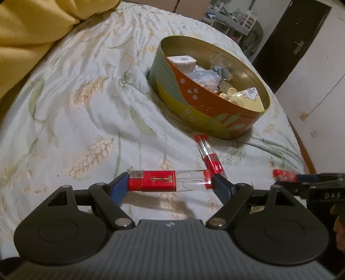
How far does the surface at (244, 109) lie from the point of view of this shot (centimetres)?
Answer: 23
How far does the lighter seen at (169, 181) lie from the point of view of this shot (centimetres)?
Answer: 14
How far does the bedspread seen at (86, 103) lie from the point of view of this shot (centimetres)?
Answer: 21
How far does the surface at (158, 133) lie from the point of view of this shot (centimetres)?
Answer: 23
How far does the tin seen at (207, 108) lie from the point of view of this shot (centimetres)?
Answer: 23
